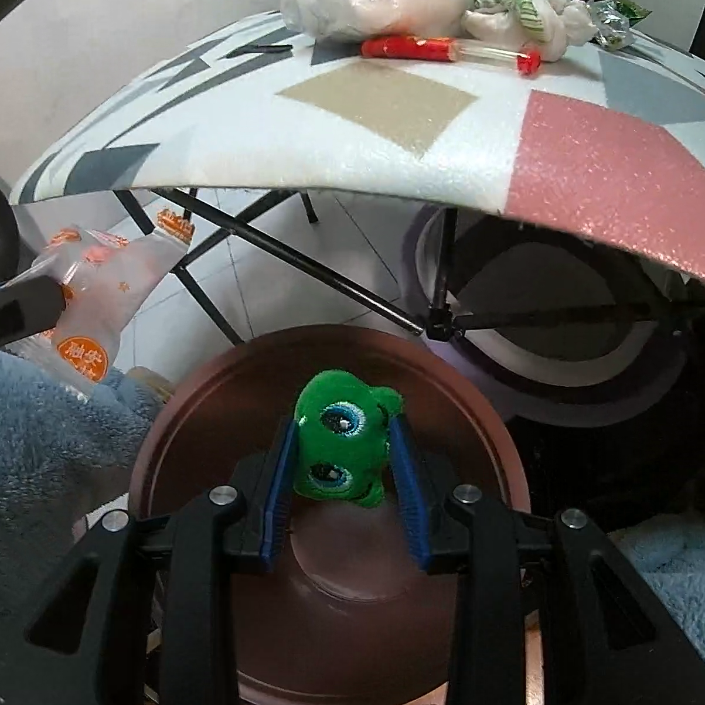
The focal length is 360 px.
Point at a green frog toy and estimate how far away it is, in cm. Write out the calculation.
Position in the image: (341, 414)
Edges: (329, 499), (355, 376)
Size in pixels = sqrt((355 - 329)^2 + (499 - 376)^2) = 126 px
True size ≈ 4.5 cm
Distance from the camera = focal length * true size / size in pixels = 360 * 4.5 / 126 = 12.9 cm
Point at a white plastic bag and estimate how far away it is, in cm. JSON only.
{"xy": [107, 276], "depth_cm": 10.4}
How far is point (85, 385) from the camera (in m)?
0.11
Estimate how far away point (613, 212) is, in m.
0.07
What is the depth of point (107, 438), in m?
0.32
